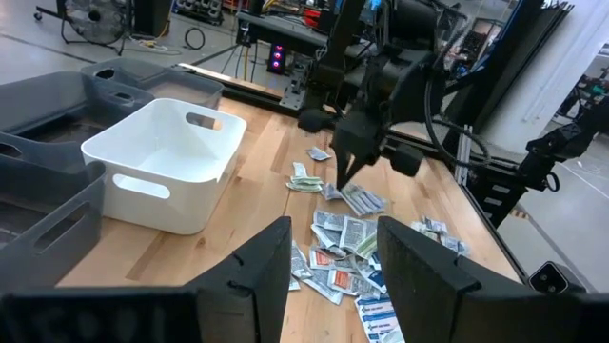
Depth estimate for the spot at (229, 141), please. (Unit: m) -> Roughly 0.455 meters.
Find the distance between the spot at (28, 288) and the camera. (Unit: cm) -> 21.7 centimeters from the camera.
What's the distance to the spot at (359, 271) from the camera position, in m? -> Depth: 0.328 meters.
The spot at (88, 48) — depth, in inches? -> Looks like 106.0 inches.
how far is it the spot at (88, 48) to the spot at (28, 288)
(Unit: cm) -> It comes to 324.8 centimeters.
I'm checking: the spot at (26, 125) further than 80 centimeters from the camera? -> nope
